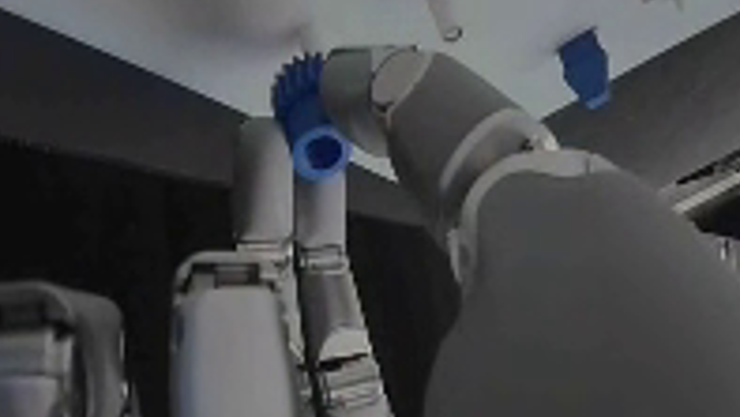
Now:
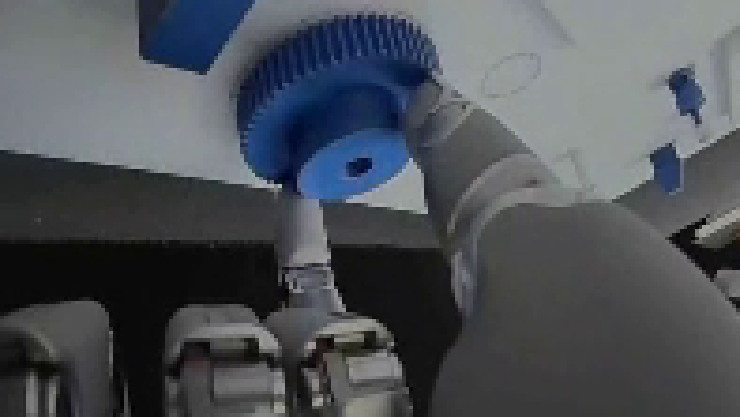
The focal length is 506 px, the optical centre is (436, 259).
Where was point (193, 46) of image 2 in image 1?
moved
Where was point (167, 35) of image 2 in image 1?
moved
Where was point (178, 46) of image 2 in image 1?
moved
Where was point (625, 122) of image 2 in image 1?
out of view
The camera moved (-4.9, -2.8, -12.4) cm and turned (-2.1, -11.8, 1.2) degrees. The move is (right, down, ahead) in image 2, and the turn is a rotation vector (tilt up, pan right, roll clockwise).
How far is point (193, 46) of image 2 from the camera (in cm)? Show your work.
Same point in image 1: it moved, so can't triangulate
Depth ~ 7.1 cm
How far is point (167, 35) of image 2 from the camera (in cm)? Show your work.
Same point in image 1: it moved, so can't triangulate
Depth ~ 6.7 cm
